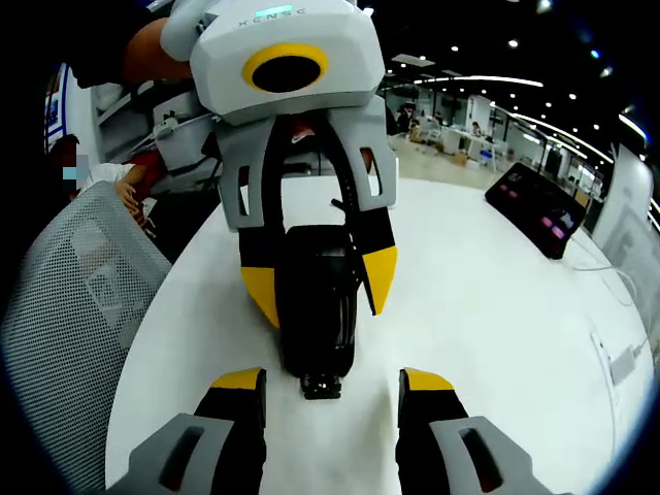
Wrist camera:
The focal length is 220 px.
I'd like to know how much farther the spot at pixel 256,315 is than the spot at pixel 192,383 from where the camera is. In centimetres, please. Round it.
6
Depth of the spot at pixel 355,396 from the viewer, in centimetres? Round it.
13
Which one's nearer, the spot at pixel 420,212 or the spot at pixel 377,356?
spot at pixel 377,356
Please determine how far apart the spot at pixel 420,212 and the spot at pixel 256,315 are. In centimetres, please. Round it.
28
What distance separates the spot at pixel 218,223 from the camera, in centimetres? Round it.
32
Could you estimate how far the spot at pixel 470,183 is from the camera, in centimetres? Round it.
234
